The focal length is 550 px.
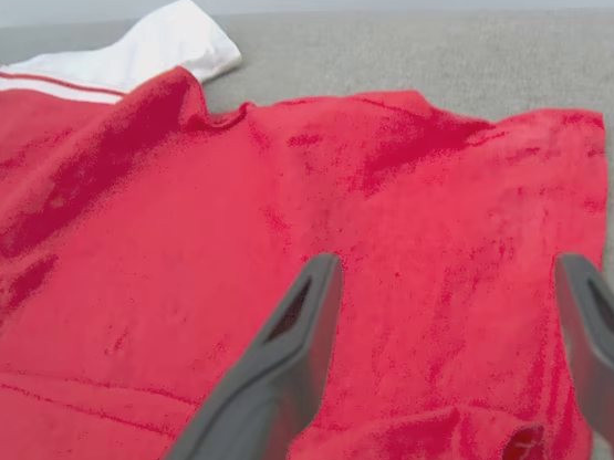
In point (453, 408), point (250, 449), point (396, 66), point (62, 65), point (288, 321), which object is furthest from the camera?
point (62, 65)

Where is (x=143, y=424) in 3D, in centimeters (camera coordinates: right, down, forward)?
(-5.3, 6.5, 19.5)

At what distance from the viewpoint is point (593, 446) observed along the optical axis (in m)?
0.14

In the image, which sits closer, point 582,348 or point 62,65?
point 582,348

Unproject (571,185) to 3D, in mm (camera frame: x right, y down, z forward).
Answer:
(108, -19, 205)

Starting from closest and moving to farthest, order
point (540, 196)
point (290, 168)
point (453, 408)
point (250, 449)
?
1. point (250, 449)
2. point (453, 408)
3. point (540, 196)
4. point (290, 168)

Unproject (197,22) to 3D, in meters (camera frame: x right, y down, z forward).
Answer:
(-0.068, -0.134, 0.376)

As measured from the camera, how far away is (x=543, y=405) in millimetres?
152

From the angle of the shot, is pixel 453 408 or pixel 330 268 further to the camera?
pixel 453 408

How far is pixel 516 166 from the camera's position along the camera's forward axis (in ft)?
0.73

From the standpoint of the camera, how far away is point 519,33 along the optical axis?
0.32 meters

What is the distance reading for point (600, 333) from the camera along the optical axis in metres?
0.07

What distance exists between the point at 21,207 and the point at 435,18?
0.880ft

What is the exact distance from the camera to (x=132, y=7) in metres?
0.72

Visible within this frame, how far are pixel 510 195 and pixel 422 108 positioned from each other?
0.191 feet

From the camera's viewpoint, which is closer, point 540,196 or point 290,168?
point 540,196

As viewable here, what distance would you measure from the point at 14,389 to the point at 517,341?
181mm

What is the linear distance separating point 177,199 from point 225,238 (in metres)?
0.04

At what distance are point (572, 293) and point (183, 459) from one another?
6.4 cm

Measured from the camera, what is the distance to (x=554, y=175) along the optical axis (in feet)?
0.69

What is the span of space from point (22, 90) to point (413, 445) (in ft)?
1.07

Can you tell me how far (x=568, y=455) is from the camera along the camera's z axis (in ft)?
0.46

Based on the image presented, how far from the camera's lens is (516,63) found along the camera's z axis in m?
0.29
